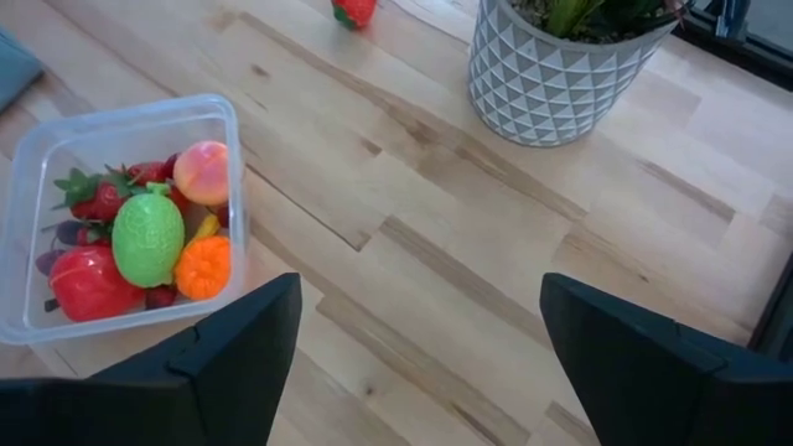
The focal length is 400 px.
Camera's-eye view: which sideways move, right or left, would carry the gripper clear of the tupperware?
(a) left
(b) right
(b)
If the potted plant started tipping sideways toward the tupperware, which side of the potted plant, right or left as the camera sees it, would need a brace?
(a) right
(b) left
(b)
